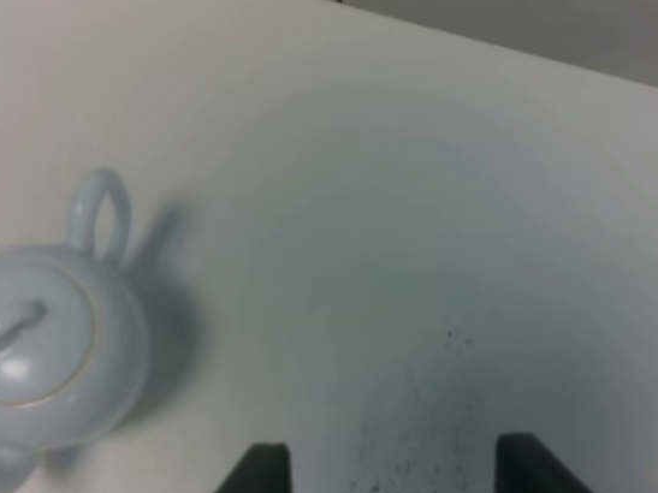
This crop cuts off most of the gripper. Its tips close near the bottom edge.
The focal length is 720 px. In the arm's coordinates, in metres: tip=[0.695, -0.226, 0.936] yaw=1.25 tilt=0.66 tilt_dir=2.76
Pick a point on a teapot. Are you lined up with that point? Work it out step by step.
Teapot: at (61, 331)
Where the gripper would land, going straight down: (348, 485)
Error right in the picture ≈ -0.093 m
Error up in the picture ≈ 0.047 m
Picture right, in the arm's axes = (cos(yaw), sin(yaw)) = (cos(1.25), sin(1.25)) = (0.315, 0.949)
Picture up, in the arm's axes = (-sin(yaw), cos(yaw)) = (-0.949, 0.315)
Move = error right · picture right + error up · picture up = -0.093 · (0.315, 0.949) + 0.047 · (-0.949, 0.315) = (-0.074, -0.073) m
New position = tip + move = (0.695, -0.226) + (-0.074, -0.073) = (0.621, -0.299) m
Distance to move = √((-0.074)² + (-0.073)²) = 0.104 m
Lined up (within 0.02 m)? 0.104 ≥ 0.02, so no
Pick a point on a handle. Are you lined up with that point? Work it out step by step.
Handle: at (101, 183)
Where the gripper would land, going straight down: (348, 485)
Error right in the picture ≈ -0.095 m
Error up in the picture ≈ 0.111 m
Picture right, in the arm's axes = (cos(yaw), sin(yaw)) = (cos(1.25), sin(1.25)) = (0.315, 0.949)
Picture up, in the arm's axes = (-sin(yaw), cos(yaw)) = (-0.949, 0.315)
Move = error right · picture right + error up · picture up = -0.095 · (0.315, 0.949) + 0.111 · (-0.949, 0.315) = (-0.135, -0.055) m
New position = tip + move = (0.695, -0.226) + (-0.135, -0.055) = (0.560, -0.281) m
Distance to move = √((-0.135)² + (-0.055)²) = 0.146 m
Lined up (within 0.02 m)? 0.146 ≥ 0.02, so no
